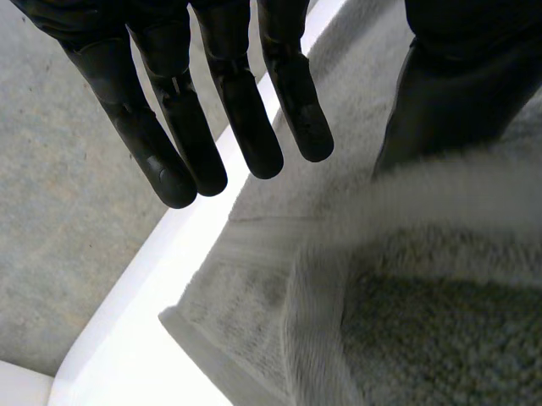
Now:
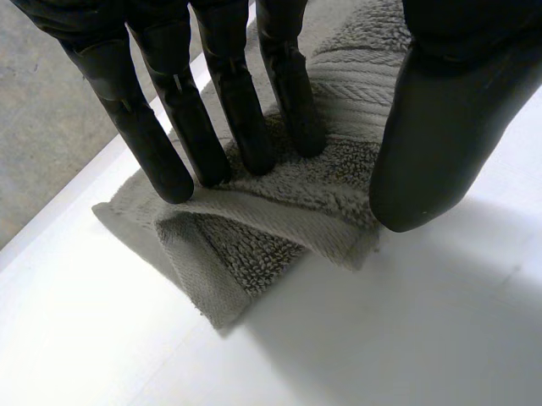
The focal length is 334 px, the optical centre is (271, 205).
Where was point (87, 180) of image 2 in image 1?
[147, 263]
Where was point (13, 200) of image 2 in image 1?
[77, 292]
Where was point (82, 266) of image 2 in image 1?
[157, 394]
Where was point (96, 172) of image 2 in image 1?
[155, 253]
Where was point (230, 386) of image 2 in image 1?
out of view
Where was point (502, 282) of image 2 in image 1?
out of view
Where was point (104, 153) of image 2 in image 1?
[160, 230]
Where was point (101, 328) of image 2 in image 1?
out of view
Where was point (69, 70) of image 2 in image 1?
[116, 152]
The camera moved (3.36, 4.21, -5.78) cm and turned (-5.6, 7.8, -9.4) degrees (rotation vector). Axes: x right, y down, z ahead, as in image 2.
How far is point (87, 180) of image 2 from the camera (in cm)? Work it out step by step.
Same point in image 1: (147, 263)
Lens distortion: small
Corrected for the turn = (147, 263) rotated by (5.6, -7.8, 9.4) degrees = (88, 207)
Parallax in y = 207 - 180 = 27 px
Pixels from centre = 207 - 205 = 2 px
Depth = (focal length * move down - pixels from centre * move ahead) / parallax = (334 * 4.21 - 2 * (-5.78)) / 27 = (1406.14 - (-11.56)) / 27 = 1417.7 / 27 = 52.5 cm
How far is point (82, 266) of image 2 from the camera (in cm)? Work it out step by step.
Same point in image 1: (157, 394)
Lens distortion: small
Corrected for the turn = (157, 394) rotated by (5.6, -7.8, 9.4) degrees = (83, 339)
Parallax in y = 339 - 266 = 73 px
Pixels from centre = 339 - 205 = 134 px
Depth = (focal length * move down - pixels from centre * move ahead) / parallax = (334 * 4.21 - 134 * (-5.78)) / 73 = (1406.14 - (-774.52)) / 73 = 2180.66 / 73 = 29.9 cm
